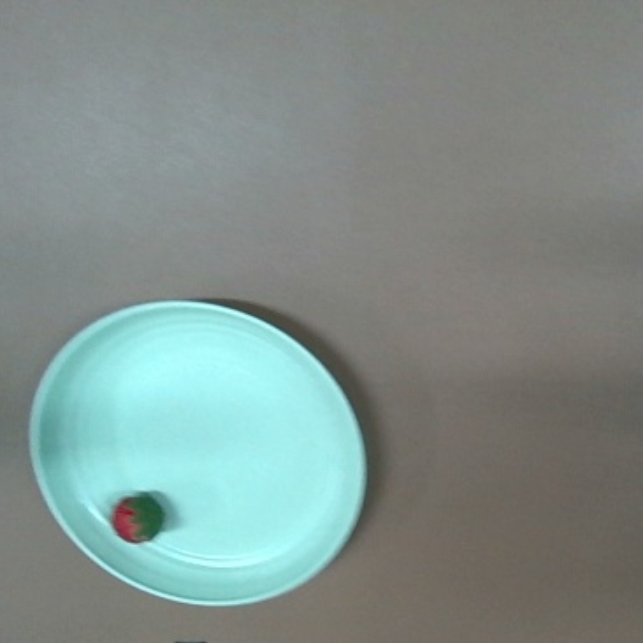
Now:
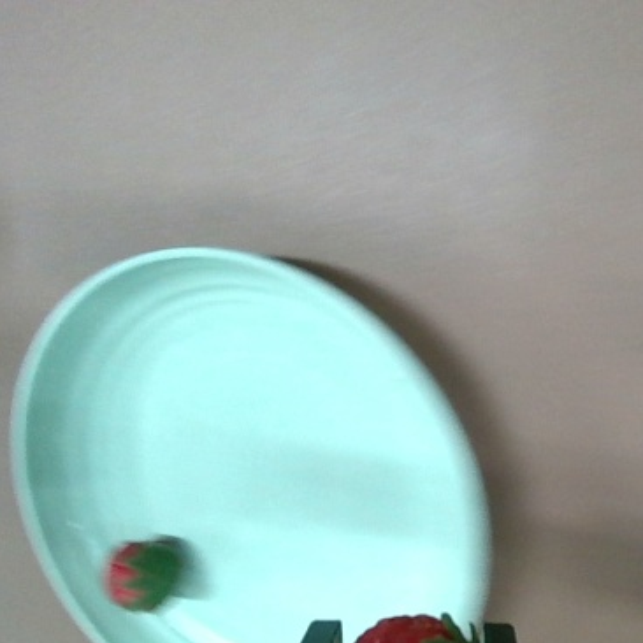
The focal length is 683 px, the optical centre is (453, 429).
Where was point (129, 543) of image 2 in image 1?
[122, 500]
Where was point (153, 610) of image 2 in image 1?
[152, 539]
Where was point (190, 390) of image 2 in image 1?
[151, 390]
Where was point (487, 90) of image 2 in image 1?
[315, 189]
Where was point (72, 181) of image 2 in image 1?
[38, 266]
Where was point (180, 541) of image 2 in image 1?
[156, 493]
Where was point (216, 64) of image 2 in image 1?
[140, 184]
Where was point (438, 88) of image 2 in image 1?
[286, 190]
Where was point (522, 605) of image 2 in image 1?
[388, 475]
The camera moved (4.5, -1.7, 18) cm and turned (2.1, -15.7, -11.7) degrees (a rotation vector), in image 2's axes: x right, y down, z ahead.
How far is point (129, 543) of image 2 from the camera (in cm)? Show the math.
In image 1: (122, 500)
Lens distortion: small
With the camera's turn undone = (122, 500) rotated by (-2.1, 15.7, 11.7) degrees = (320, 473)
Disparity in x = 320 − 129 = 191 px
Pixels from centre = 320 − 453 = -133 px
Depth = (focal length × move right − pixels from centre × move ahead) ÷ disparity = (683 × 4.5 − (-133) × 18) ÷ 191 = (3073.5 − (-2394)) ÷ 191 = 5467.5 ÷ 191 = 28.6 cm
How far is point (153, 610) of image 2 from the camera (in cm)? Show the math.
In image 1: (152, 539)
Lens distortion: small
With the camera's turn undone = (152, 539) rotated by (-2.1, 15.7, 11.7) degrees = (337, 514)
Disparity in x = 337 − 153 = 184 px
Pixels from centre = 337 − 453 = -116 px
Depth = (focal length × move right − pixels from centre × move ahead) ÷ disparity = (683 × 4.5 − (-116) × 18) ÷ 184 = (3073.5 − (-2088)) ÷ 184 = 5161.5 ÷ 184 = 28.1 cm
